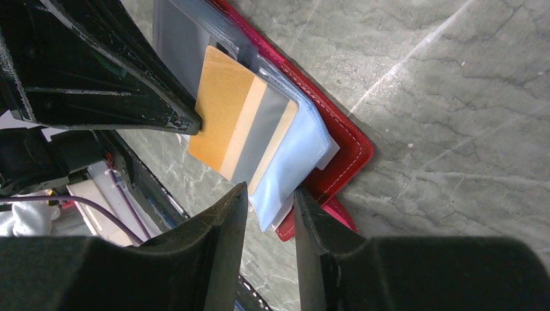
### Compared with the spot at (x=490, y=69), is the spot at (x=391, y=222) farther from the camera? Answer yes or no.
Yes

### Say whether the spot at (x=194, y=70) is located less than 40cm from the camera that shot this. Answer yes or no.
Yes

### I wonder if the spot at (x=515, y=61) is further away from the camera than the spot at (x=346, y=40). Answer yes or no.
No

### How far does the camera sit from the table located at (x=441, y=98) (centimeters)? A rough figure will do. Number only.
9

### camera to the spot at (x=361, y=173) distance pls
Measure in centimeters. A rough figure will do. Number only.
13

